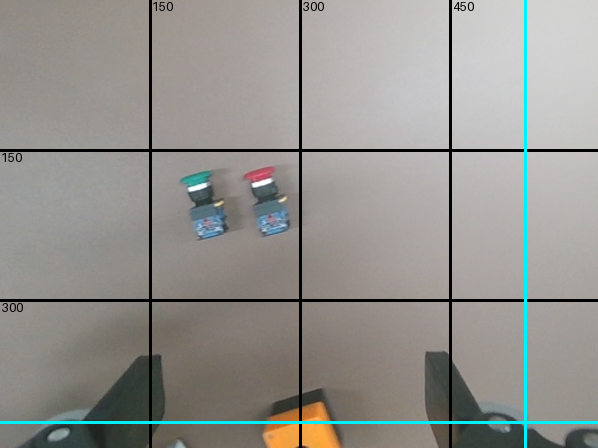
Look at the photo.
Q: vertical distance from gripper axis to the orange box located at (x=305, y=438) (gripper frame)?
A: down: 10.4 inches
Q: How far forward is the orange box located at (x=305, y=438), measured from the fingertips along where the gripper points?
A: 13.0 inches
